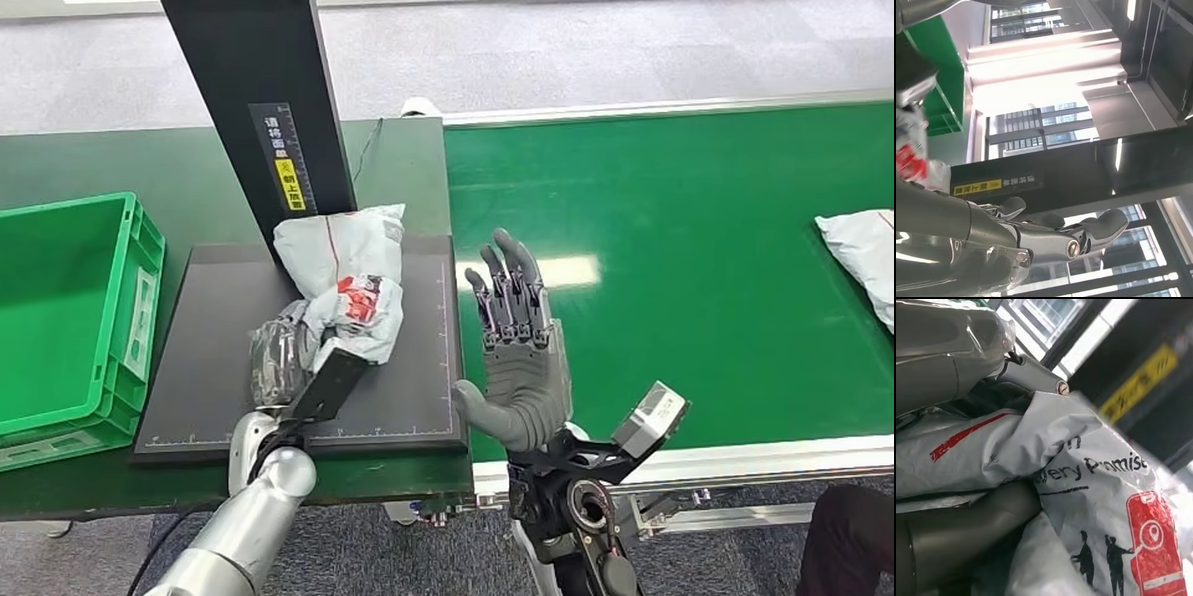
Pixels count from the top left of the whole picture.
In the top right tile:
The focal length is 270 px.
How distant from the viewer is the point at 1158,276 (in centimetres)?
294.4

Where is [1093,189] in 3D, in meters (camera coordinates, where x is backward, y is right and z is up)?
(-0.493, 0.091, -0.076)

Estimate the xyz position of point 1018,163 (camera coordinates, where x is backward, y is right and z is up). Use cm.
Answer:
(-55.8, -5.4, -3.2)

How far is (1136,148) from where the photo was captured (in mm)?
544

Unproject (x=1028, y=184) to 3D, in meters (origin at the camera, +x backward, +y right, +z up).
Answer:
(-0.521, -0.031, -0.069)

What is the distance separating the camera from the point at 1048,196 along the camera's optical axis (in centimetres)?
49.6

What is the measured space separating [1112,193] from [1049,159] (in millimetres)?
147

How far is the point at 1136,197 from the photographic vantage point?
483mm

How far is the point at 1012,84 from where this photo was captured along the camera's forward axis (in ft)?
14.30

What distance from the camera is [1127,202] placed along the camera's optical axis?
48.9 cm

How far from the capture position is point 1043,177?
526 mm

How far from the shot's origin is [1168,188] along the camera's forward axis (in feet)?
1.58

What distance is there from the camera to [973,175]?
55.8 centimetres
